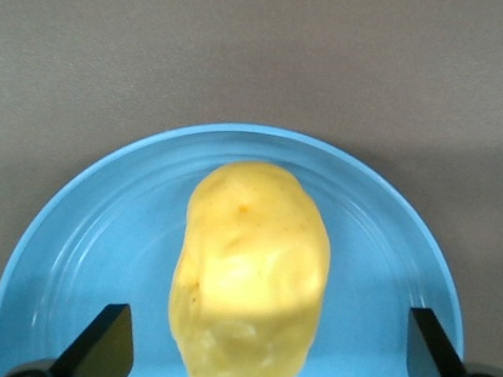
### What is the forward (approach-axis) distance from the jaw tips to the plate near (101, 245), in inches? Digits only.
1.8

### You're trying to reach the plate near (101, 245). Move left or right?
left

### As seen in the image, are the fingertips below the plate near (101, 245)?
yes

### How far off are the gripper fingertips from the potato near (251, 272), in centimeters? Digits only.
1.8

